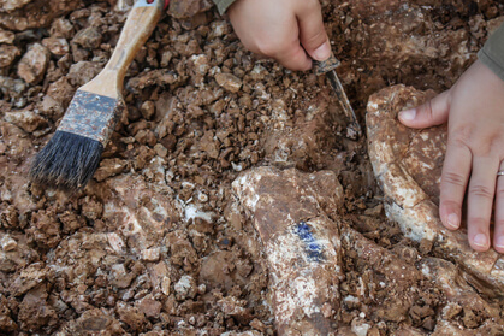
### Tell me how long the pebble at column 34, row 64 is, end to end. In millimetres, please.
Around 38 millimetres.

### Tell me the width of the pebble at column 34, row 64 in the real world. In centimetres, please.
Around 2.4 centimetres.

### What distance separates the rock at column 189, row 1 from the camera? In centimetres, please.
Around 66.8 centimetres.

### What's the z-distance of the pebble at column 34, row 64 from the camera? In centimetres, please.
Around 66.2 centimetres.

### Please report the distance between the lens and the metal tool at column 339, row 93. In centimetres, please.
Around 64.9 centimetres.

